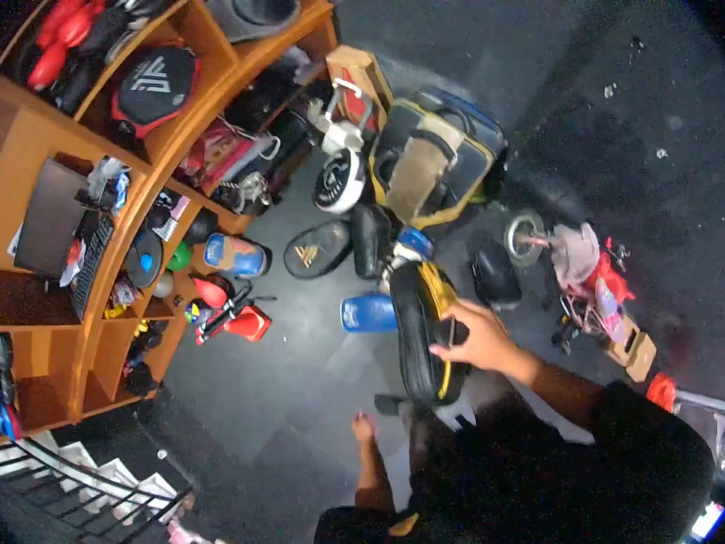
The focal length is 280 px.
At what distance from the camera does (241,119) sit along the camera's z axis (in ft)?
3.389

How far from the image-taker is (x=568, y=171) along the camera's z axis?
3.107ft

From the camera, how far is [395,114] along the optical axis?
1037 mm

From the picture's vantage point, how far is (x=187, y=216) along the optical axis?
112.5 cm

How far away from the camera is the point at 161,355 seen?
1371mm

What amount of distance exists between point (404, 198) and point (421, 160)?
234 millimetres

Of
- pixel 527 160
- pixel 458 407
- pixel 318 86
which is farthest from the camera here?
pixel 318 86

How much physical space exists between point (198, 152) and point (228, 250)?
546mm

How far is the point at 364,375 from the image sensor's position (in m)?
1.340

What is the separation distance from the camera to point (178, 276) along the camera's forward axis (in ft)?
4.425

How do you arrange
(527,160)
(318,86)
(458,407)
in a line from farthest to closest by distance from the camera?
1. (318,86)
2. (527,160)
3. (458,407)

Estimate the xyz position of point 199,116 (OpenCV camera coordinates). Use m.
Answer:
(-0.574, -0.559, 0.753)

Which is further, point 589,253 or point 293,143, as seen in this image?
point 293,143

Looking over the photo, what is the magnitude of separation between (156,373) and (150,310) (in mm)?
468

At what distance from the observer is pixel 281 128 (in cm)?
121.8

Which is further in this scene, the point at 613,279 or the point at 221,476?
the point at 221,476

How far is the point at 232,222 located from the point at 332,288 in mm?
636

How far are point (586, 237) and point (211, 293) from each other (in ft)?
5.703

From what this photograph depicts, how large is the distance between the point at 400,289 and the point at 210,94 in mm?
923

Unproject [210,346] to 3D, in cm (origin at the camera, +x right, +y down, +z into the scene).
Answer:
(-87.5, 42.7, 140.2)

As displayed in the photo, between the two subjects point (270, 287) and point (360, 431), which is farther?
point (270, 287)

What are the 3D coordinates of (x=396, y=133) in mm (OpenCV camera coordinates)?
(145, -585, 1068)

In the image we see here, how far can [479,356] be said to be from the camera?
0.407m
